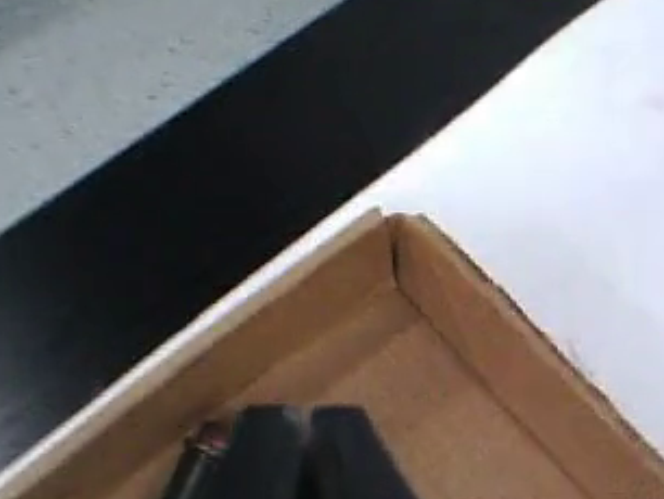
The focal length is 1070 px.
Of the two, the black strip at x=133, y=252 and the spot at x=196, y=361, the one nearest the camera is the spot at x=196, y=361.
From the lens, the spot at x=524, y=129 is about 38.5 cm away.
Going straight from the black strip at x=133, y=252 to the spot at x=326, y=465 covers 28.0 cm.
The camera's distance to the spot at x=163, y=79 comes out to 139.8 cm.
The camera sees the spot at x=639, y=142 at a depth of 38.2 cm.
A string stretched from the spot at x=543, y=400 to the spot at x=163, y=79 would measure 114.5 cm.
The estimated depth of the spot at x=304, y=270 from the camera is 32.0 cm.
